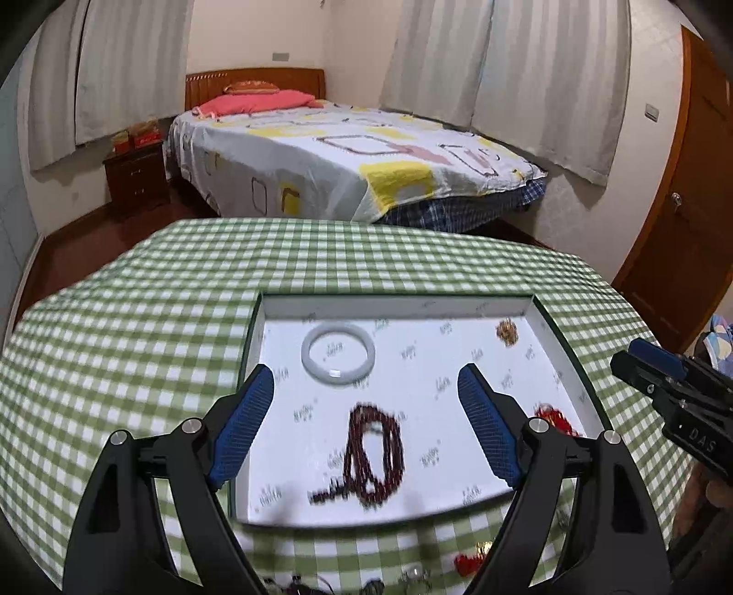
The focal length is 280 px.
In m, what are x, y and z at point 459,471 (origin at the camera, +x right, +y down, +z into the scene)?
(0.075, 0.142, 0.188)

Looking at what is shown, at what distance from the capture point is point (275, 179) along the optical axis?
26.74 inches

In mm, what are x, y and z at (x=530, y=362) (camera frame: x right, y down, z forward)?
(190, 77, 282)

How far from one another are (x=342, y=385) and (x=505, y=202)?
117.0 centimetres

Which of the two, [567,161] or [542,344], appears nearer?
[542,344]

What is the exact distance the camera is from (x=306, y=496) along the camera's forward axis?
0.16m

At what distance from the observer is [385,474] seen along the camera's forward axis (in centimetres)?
18.0

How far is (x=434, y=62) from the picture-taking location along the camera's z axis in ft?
4.53

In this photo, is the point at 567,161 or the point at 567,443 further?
the point at 567,161

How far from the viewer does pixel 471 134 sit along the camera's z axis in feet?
4.89

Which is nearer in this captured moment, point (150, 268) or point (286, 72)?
point (150, 268)

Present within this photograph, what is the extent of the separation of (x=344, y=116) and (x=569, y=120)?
1289mm

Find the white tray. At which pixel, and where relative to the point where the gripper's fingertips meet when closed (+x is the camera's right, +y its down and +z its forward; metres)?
[541,321], offset (0.221, -0.003, 0.178)

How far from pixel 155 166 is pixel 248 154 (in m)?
1.32

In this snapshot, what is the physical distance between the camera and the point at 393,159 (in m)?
0.61

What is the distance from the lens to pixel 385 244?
1.547 ft

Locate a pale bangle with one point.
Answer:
(338, 356)

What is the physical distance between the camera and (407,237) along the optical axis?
1.637 ft

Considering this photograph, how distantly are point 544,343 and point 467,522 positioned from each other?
233 millimetres
